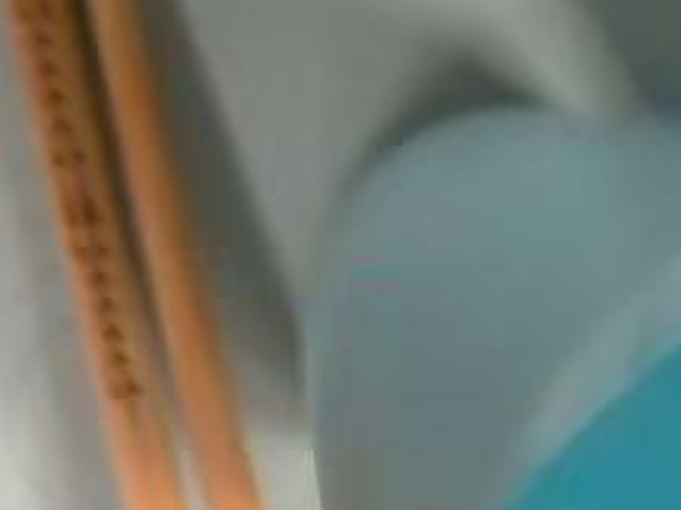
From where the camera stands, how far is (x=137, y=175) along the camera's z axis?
0.431 feet

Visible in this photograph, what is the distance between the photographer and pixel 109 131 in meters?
0.13

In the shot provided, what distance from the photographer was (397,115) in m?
0.15

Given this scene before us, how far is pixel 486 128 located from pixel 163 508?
69mm

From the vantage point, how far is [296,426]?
0.16 meters

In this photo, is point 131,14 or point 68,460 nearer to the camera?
point 131,14

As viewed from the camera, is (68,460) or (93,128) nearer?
(93,128)

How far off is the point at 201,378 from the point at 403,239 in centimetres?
3.3

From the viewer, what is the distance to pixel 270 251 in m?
0.15

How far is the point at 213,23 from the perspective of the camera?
13.8 centimetres

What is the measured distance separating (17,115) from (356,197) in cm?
4.7

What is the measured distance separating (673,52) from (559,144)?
0.02 meters

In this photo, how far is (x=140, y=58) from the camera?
131 millimetres

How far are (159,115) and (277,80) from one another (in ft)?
0.06

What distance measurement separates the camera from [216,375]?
0.14 metres

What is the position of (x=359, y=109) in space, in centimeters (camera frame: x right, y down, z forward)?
(0.3, -2.1, 14.5)

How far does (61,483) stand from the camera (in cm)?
15.1

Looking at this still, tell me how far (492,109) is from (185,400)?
60mm

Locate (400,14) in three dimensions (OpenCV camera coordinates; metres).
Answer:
(0.009, -0.033, 0.142)

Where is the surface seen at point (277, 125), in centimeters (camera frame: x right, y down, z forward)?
(-0.9, -1.8, 14.3)
